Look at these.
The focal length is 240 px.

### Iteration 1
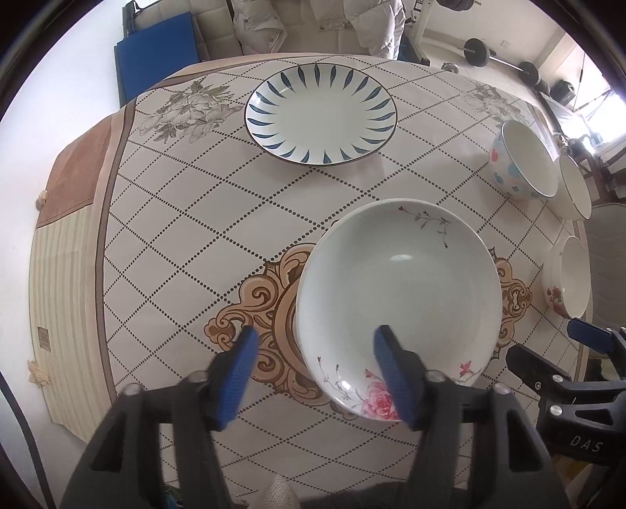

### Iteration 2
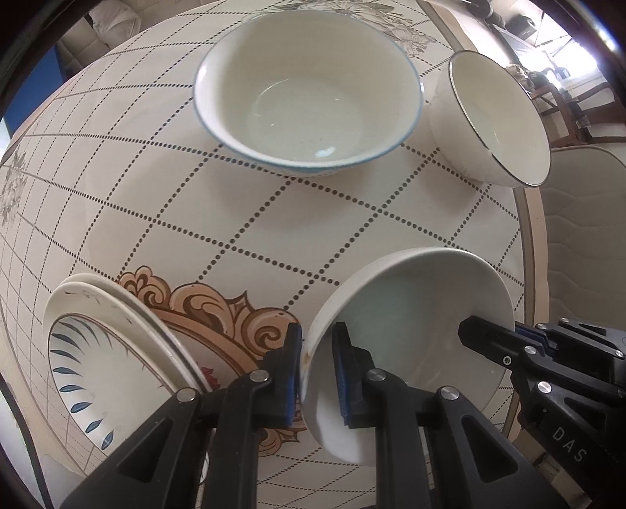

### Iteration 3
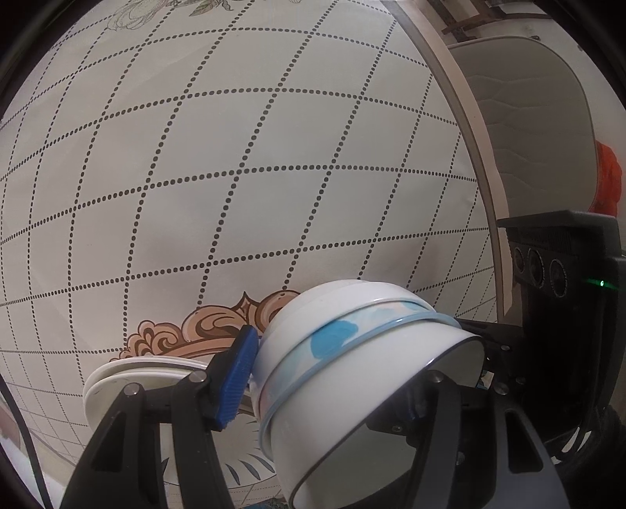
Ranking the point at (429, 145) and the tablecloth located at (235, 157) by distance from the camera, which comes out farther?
The point at (429, 145)
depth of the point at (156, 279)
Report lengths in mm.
~137 mm
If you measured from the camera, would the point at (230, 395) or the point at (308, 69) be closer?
The point at (230, 395)
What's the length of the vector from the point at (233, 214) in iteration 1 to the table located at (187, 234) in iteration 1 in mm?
~60 mm
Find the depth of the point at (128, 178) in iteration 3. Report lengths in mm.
~111 mm
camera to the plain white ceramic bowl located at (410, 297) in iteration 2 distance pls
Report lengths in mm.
~129 mm
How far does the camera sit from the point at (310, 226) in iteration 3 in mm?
~164 mm
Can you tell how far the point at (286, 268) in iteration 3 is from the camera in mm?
~167 mm
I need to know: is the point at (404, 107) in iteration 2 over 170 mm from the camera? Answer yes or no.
No
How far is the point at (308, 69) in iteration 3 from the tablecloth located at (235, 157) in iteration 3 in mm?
~83 mm
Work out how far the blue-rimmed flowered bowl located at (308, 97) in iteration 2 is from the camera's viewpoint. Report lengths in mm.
~145 mm
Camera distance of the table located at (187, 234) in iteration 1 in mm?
~245 mm
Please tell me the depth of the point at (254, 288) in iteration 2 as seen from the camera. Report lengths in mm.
~154 mm
